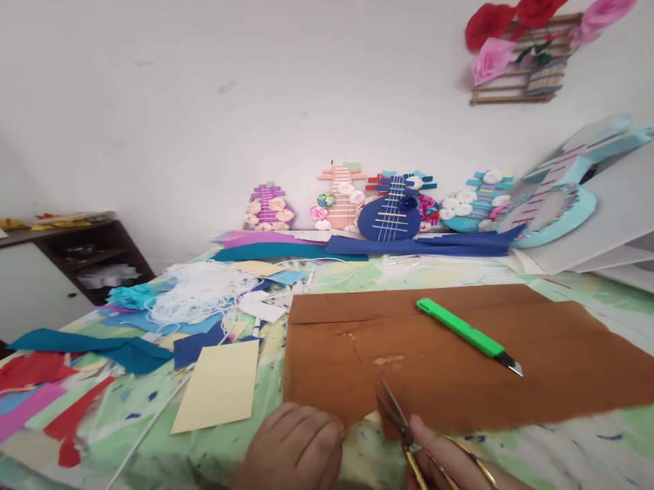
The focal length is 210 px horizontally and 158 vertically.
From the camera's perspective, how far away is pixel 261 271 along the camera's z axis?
0.551 m

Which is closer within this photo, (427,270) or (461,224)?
(427,270)

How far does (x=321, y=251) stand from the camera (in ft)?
2.180

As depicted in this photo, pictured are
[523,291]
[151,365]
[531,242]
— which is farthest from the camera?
[531,242]

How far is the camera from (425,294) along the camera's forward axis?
0.442m

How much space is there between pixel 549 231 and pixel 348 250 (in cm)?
50.5

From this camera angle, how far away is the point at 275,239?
0.768 metres

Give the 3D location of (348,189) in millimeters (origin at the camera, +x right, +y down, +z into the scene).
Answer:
(83, -277, 805)

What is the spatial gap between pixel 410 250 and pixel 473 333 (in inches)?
14.50

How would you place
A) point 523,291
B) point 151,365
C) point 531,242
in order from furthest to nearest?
point 531,242 → point 523,291 → point 151,365

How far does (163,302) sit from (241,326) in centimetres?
18.9

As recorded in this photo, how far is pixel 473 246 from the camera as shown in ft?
2.022

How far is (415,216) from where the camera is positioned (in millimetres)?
720

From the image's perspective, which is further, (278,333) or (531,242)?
(531,242)

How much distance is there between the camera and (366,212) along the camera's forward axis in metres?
0.726

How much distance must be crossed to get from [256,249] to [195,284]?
0.269 m

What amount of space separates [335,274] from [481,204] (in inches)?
26.46

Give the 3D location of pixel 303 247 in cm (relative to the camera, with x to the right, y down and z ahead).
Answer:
(-7.6, 1.1, 69.2)

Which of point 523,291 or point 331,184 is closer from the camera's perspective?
point 523,291

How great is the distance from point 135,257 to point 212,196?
81.5 centimetres

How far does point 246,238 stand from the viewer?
2.730 feet

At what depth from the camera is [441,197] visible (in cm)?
81.3

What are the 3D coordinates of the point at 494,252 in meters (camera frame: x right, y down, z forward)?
(0.467, 0.028, 0.576)
